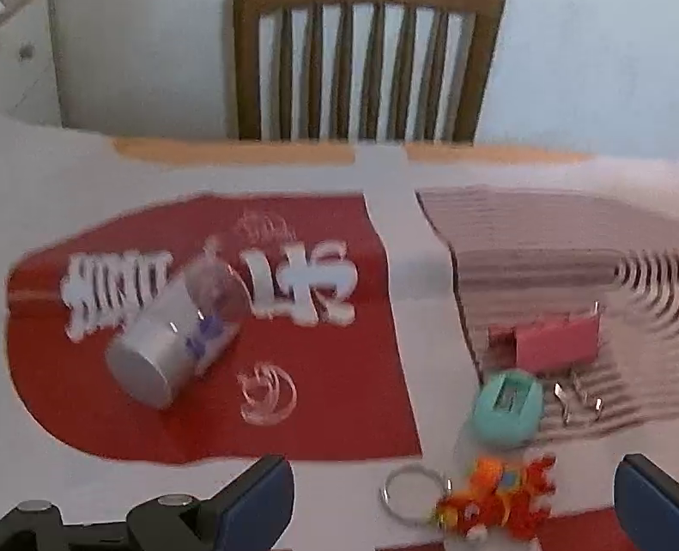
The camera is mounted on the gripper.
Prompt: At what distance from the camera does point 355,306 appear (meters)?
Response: Approximately 0.338 metres.

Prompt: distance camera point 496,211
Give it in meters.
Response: Approximately 0.414 metres.

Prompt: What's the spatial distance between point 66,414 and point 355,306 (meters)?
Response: Approximately 0.158 metres.

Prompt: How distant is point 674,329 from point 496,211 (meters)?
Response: Approximately 0.141 metres.

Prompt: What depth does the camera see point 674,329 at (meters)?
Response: Approximately 0.331 metres.

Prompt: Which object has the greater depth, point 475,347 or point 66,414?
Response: Point 475,347.

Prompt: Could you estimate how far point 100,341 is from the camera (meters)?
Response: Approximately 0.312 metres.

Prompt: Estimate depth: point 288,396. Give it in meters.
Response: Approximately 0.290 metres.

